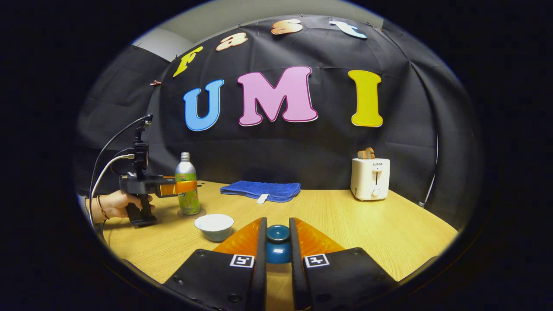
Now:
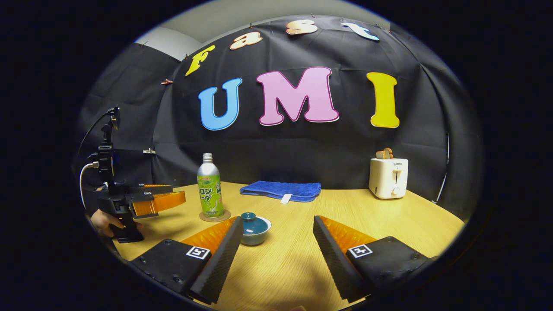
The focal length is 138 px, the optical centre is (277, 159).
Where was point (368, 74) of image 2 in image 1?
[350, 72]
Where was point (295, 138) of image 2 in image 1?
[274, 138]
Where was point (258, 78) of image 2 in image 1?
[239, 79]
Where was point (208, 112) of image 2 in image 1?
[191, 113]
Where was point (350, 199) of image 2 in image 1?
[328, 200]
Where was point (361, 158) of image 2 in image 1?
[342, 158]
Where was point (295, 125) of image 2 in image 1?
[274, 125]
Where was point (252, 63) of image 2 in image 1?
[235, 64]
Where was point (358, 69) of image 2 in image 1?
[340, 67]
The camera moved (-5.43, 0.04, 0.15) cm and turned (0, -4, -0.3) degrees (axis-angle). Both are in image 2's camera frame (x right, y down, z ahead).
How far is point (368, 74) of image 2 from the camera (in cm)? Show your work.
Same point in image 1: (350, 72)
Lens distortion: too large to triangulate
Estimated depth ≈ 40.3 cm
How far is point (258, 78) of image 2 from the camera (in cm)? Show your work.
Same point in image 1: (239, 79)
Lens distortion: too large to triangulate
Estimated depth ≈ 60.4 cm
